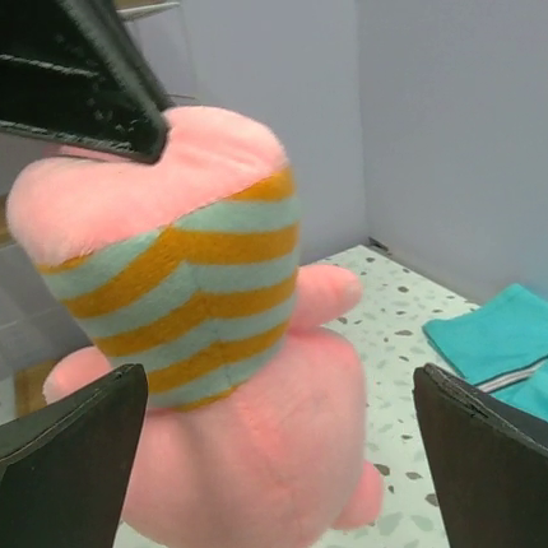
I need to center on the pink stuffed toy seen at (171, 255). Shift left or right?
left
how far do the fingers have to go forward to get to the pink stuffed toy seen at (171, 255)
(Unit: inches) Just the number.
1.0
